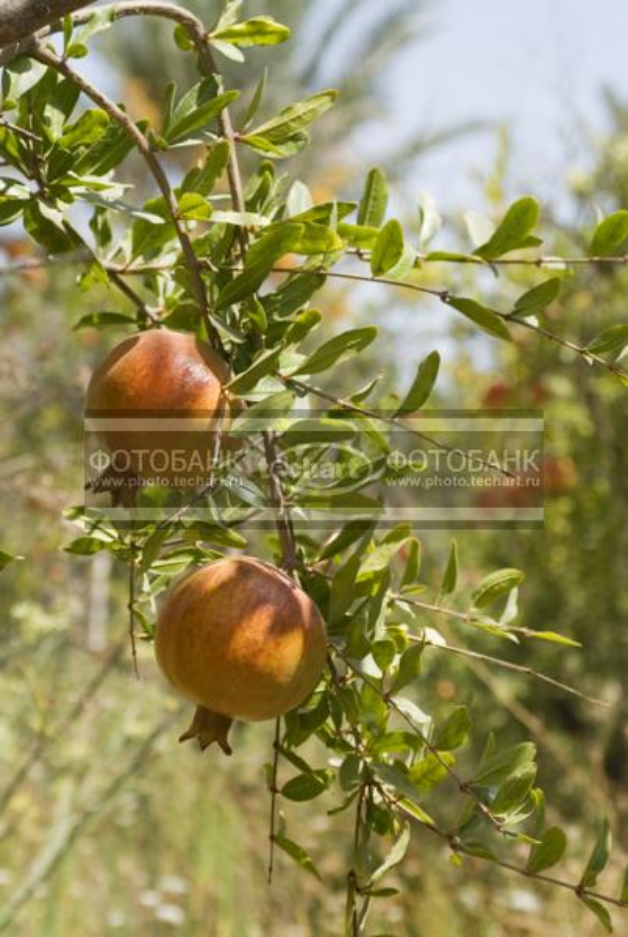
does the ripe pomegranate at (239,645) exceed 400 mm in distance from the camera
=> Yes.
how far is the thin twig at (152,167) from the spot at pixel (299,633) in real life
=> 226 mm.
what depth is the green leaf at (294,117) at
=> 818 mm.
